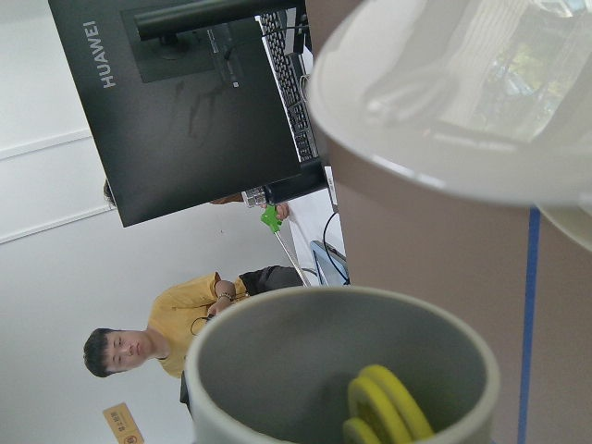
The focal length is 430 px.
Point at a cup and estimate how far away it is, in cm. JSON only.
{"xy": [272, 365], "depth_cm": 14.8}
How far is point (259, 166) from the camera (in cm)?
74.4
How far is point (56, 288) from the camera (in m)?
2.49
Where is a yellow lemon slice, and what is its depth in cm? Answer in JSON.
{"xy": [416, 421], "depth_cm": 10.7}
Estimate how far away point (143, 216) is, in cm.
68.0
